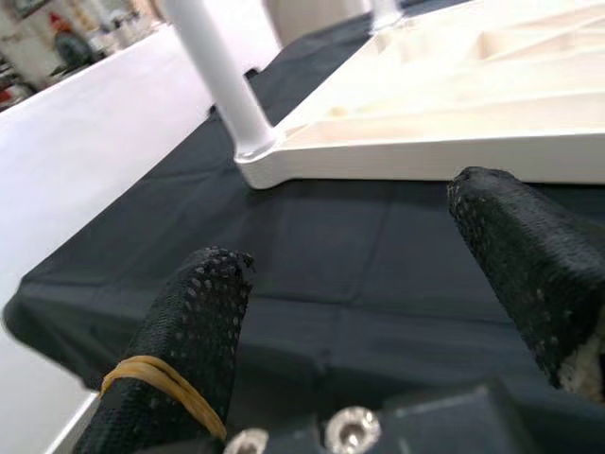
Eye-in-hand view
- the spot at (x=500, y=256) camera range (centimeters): 7.7
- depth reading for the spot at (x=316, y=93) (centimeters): 41.2
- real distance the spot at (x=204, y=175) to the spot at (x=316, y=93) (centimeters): 16.7
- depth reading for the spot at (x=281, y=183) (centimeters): 36.2
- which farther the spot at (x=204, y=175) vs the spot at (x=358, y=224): spot at (x=204, y=175)
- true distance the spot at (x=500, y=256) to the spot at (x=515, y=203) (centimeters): 1.1
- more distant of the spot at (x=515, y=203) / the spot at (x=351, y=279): spot at (x=351, y=279)
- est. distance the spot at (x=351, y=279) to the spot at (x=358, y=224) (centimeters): 5.0
